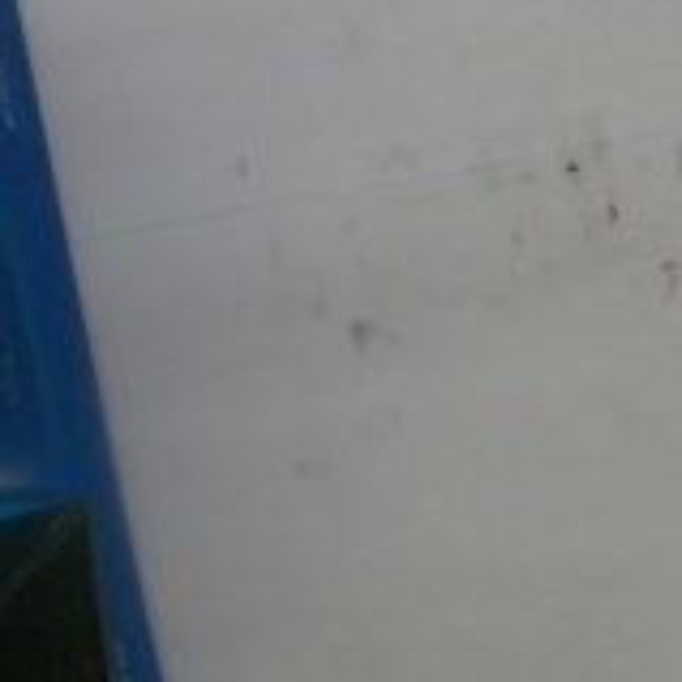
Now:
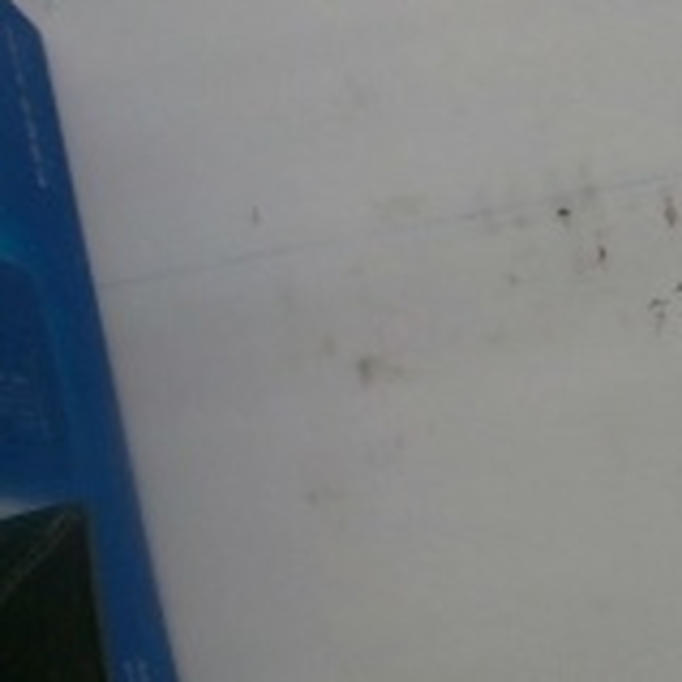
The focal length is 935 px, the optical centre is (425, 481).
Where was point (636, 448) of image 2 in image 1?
[647, 419]
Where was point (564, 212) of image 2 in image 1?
[572, 167]
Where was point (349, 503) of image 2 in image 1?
[341, 476]
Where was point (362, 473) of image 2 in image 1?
[355, 445]
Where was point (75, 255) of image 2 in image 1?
[46, 205]
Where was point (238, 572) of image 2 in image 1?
[222, 549]
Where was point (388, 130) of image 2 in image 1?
[385, 76]
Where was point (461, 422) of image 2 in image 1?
[461, 391]
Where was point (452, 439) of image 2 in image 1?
[451, 409]
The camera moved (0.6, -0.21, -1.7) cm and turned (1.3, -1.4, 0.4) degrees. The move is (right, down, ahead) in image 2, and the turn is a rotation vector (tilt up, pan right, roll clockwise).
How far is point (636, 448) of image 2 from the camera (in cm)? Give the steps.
Same point in image 1: (647, 419)
Lens distortion: small
Corrected for the turn = (647, 419) rotated by (-1.3, 1.4, -0.4) degrees = (671, 438)
Parallax in x = 671 - 636 = 35 px
Pixels from centre = 671 - 425 = 246 px
Depth = (focal length × move right - pixels from centre × move ahead) / parallax = (935 × 0.6 - 246 × (-1.7)) / 35 = (561 - (-418.2)) / 35 = 979.2 / 35 = 28.0 cm
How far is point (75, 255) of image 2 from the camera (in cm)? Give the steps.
Same point in image 1: (46, 205)
Lens distortion: small
Corrected for the turn = (46, 205) rotated by (-1.3, 1.4, -0.4) degrees = (73, 233)
Parallax in y = 233 - 255 = -22 px
Pixels from centre = 233 - 481 = -248 px
Depth = (focal length × move down - pixels from centre × move ahead) / parallax = (935 × (-0.21) - (-248) × (-1.7)) / (-22) = (-196.35 - 421.6) / (-22) = -617.95 / (-22) = 28.1 cm
